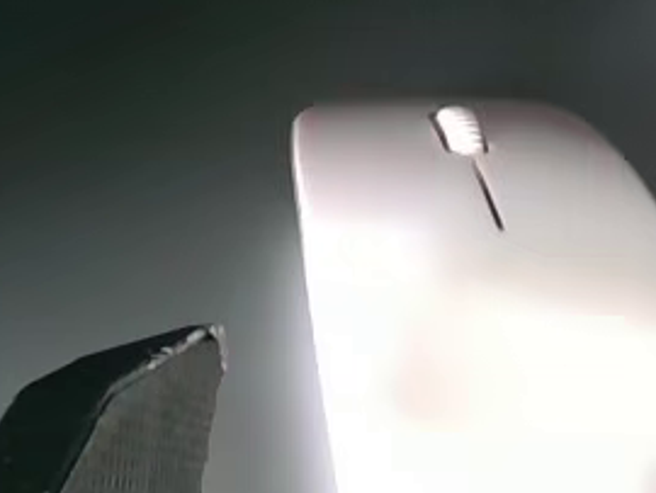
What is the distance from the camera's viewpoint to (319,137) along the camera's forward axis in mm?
172

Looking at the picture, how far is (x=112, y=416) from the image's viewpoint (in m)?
0.08

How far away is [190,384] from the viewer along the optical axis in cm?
9.3

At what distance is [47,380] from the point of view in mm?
81

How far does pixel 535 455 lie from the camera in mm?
121
